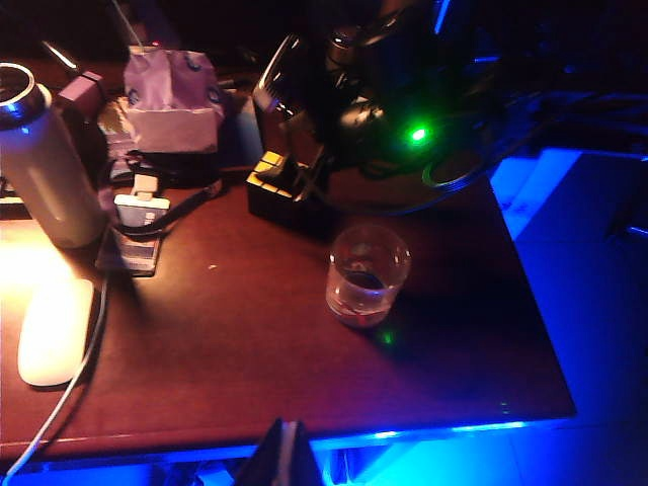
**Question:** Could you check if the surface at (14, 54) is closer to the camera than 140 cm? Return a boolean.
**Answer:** true

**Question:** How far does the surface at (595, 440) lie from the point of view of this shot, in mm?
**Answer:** 1262 mm

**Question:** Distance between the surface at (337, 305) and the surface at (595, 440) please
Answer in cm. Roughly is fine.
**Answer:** 116 cm

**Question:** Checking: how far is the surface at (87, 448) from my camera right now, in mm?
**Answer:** 415 mm

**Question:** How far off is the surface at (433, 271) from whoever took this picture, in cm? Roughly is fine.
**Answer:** 56 cm

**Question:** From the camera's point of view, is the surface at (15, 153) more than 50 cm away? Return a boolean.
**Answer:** false

